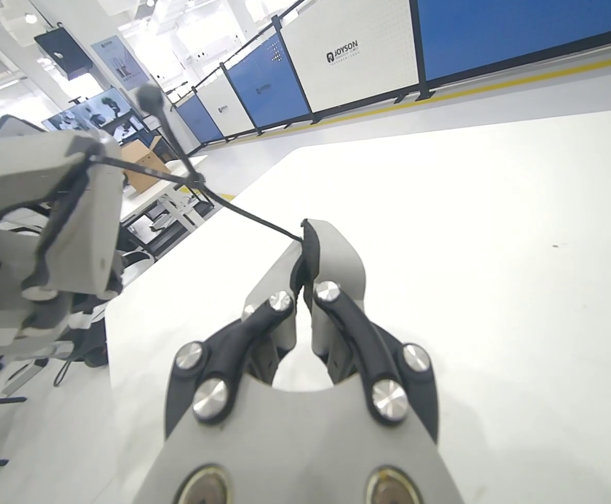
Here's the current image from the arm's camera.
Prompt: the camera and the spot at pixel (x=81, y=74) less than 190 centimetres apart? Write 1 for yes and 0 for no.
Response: 0

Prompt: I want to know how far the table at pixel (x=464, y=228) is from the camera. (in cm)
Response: Estimated at 23.3 centimetres.

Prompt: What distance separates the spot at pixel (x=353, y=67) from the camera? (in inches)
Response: 87.2 inches from the camera.

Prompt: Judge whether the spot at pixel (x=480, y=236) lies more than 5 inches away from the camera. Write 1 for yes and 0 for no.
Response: 1

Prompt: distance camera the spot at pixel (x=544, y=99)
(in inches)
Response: About 51.6 inches.

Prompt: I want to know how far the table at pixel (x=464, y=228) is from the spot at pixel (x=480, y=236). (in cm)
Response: Looks like 1.7 centimetres.

